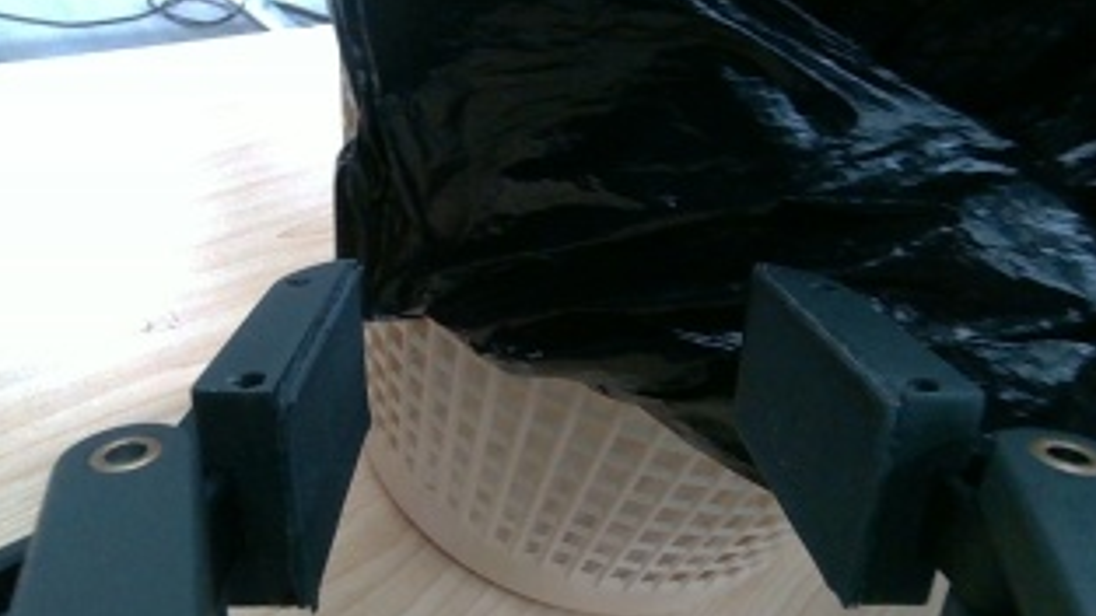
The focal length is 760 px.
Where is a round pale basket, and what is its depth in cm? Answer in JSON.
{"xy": [551, 484], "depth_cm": 20.8}
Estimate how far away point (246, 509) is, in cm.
8.0
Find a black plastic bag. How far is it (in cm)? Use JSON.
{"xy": [632, 134], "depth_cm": 11.9}
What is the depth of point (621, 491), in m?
0.200
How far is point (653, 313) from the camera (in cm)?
12.1
